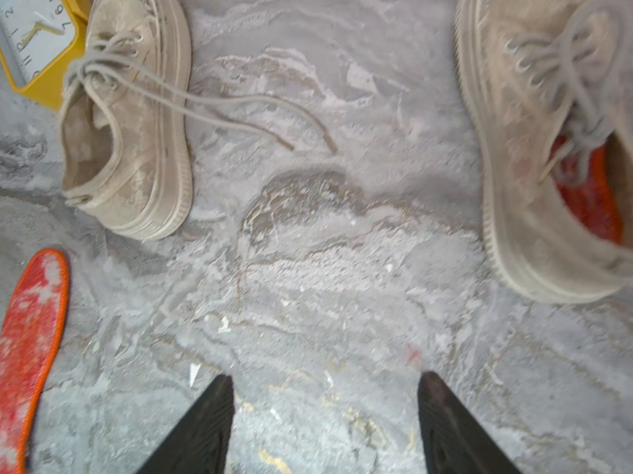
(1) To get the tool pointing straight at the shoe located at (573, 230), which way do I go and by how much?
Solution: Right by 13.3 centimetres, up by 0.6 centimetres.
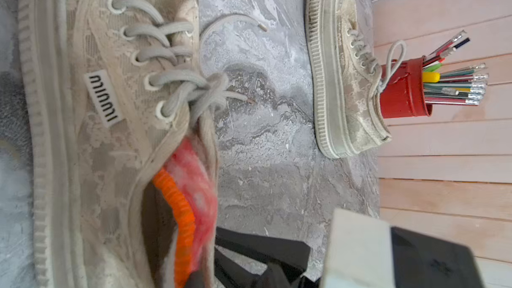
(2) To get the tool pointing straight at the beige sneaker located at (120, 94), which way do I go and by how much?
Solution: Left by 5.5 centimetres, up by 3.6 centimetres.
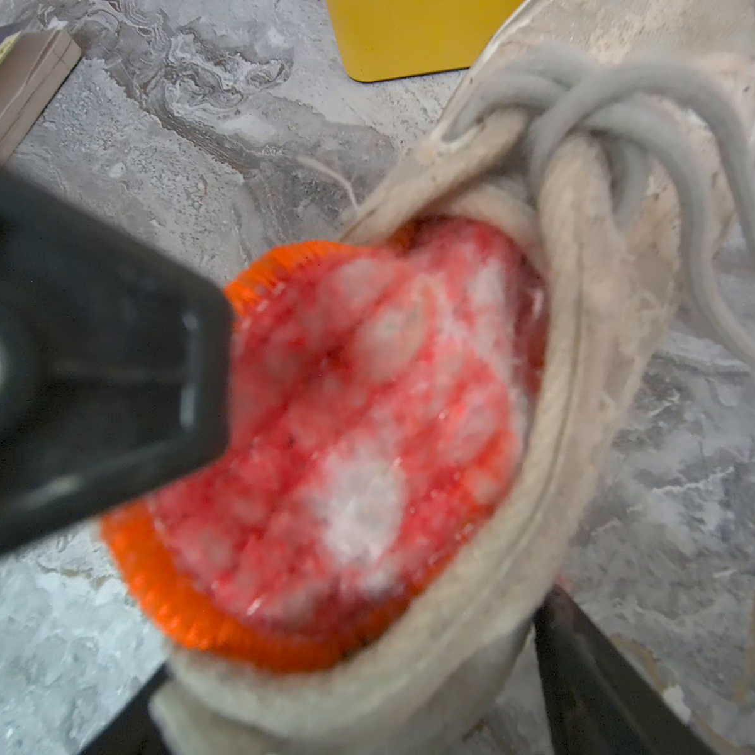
(3) To get the tool pointing straight at the red-orange patterned insole, which way do I go and by how much?
Solution: Left by 1.9 centimetres, up by 4.3 centimetres.
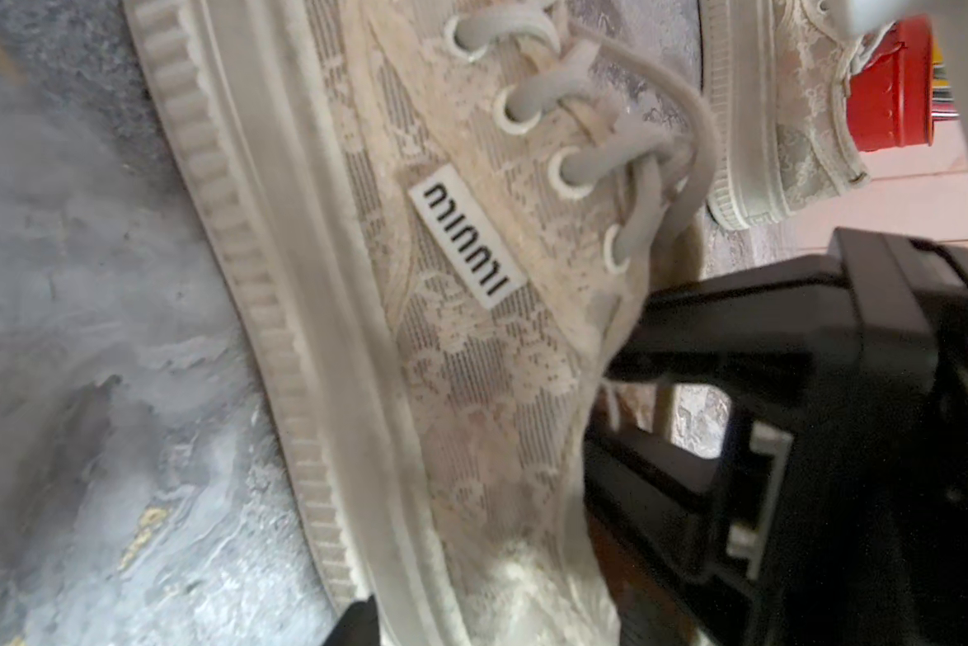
(4) To get the tool pointing straight at the shoe located at (436, 211), which way do I go and by how much?
Solution: Left by 1.2 centimetres, up by 5.7 centimetres.
